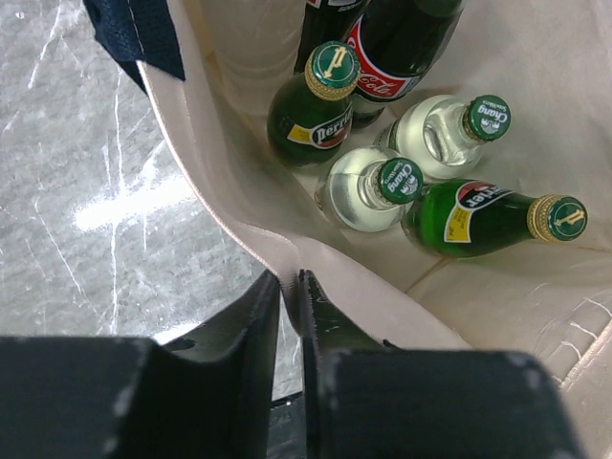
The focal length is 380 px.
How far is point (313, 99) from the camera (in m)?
0.219
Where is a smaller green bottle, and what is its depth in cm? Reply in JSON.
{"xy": [311, 109], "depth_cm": 23.1}
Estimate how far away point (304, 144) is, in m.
0.270
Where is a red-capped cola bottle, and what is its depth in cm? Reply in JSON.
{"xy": [400, 37], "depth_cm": 20.9}
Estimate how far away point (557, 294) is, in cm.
22.4
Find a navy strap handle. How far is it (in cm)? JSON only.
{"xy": [135, 29], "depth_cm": 12.3}
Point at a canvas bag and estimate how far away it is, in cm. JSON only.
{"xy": [536, 298], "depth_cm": 23.4}
